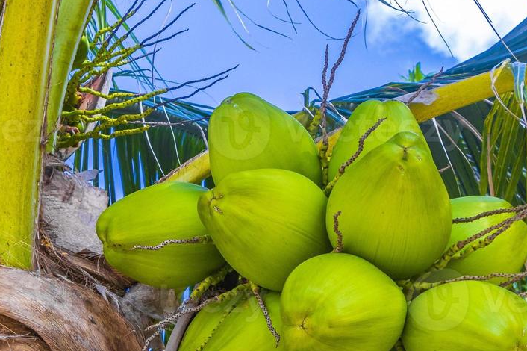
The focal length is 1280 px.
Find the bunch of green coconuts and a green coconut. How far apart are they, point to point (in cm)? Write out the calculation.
Bunch of green coconuts: pixel (337, 281), depth: about 195.9 cm
Green coconut: pixel (393, 207), depth: about 199.8 cm
Difference across the image: about 14.5 cm
Depth difference = 199.8 - 195.9 = 3.9 cm
Total distance = sqrt(difference across the image^2 + depth difference^2) = sqrt(14.5^2 + 3.9^2) = 15.0 cm
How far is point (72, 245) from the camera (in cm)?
273.3
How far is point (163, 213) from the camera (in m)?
2.257
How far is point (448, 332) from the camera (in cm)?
196.6
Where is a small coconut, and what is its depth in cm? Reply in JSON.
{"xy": [471, 340], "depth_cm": 195.4}
